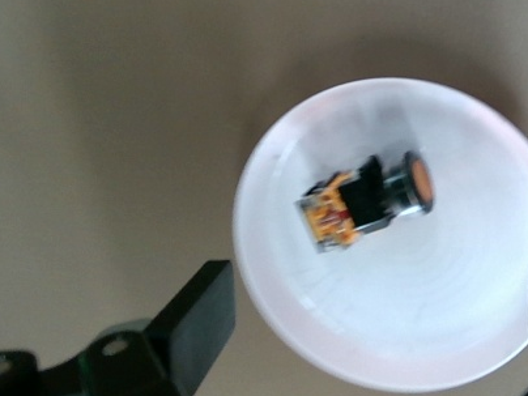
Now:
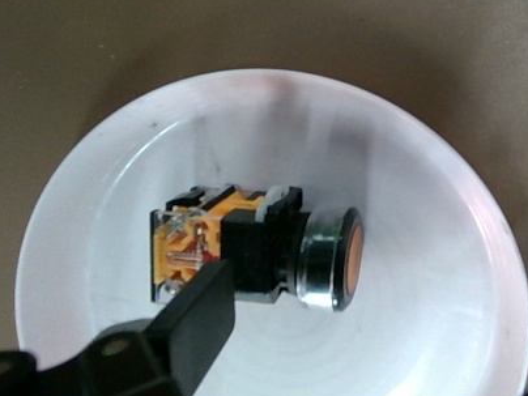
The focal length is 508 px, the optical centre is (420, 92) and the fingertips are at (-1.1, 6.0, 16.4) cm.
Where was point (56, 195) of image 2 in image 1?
[243, 221]
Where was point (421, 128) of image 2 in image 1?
[429, 85]
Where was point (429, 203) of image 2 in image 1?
[455, 128]
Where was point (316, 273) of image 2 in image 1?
[404, 197]
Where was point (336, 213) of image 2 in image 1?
[399, 159]
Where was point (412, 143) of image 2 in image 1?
[427, 96]
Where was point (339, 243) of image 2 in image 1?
[406, 173]
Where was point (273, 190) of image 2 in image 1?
[359, 160]
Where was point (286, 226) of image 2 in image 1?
[373, 176]
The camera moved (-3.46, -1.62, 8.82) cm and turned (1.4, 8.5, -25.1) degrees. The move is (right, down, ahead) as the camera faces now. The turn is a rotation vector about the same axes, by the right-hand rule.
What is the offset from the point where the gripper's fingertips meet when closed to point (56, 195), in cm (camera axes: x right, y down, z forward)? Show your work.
Same point in image 1: (243, 221)
Lens distortion: small
Corrected for the turn = (243, 221) rotated by (-1.4, -8.5, 25.1) degrees = (109, 132)
Disparity in y = 132 - 195 = -63 px
Pixels from centre = 132 - 92 = 40 px
Depth = (focal length * move down - pixels from centre * move ahead) / disparity = (508 * (-1.62) - 40 * 8.82) / (-63) = (-822.96 - 352.8) / (-63) = -1175.76 / (-63) = 18.7 cm
Right of the camera ~ -13.6 cm
Down from the camera ~ 3.9 cm
From the fingertips = (right, down, depth) - fingertips = (-13.6, 3.9, 18.7) - (-1.1, 6.0, 16.4) = (-12.5, -2.1, 2.3) cm
Is that point where the fingertips would close? no
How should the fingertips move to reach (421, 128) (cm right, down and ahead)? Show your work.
Same point in image 1: (429, 85)
Lens distortion: small
Corrected for the turn = (429, 85) rotated by (-1.4, -8.5, 25.1) degrees = (355, 85)
Disparity in x = 355 - 421 = -66 px
Pixels from centre = 355 - 420 = -65 px
Depth = (focal length * move right - pixels from centre * move ahead) / disparity = (508 * (-3.46) - (-65) * 8.82) / (-66) = (-1757.68 - (-573.3)) / (-66) = -1184.38 / (-66) = 17.9 cm
Right of the camera = (x - centre x) * depth / focal length = (421 - 420) * 17.9 / 508 = 0.0 cm
Down from the camera = (y - centre y) * depth / focal length = (128 - 92) * 17.9 / 508 = 1.3 cm
From the fingertips = (right, down, depth) - fingertips = (0.0, 1.3, 17.9) - (-1.1, 6.0, 16.4) = (1.1, -4.7, 1.5) cm
Is that point where the fingertips would close? no
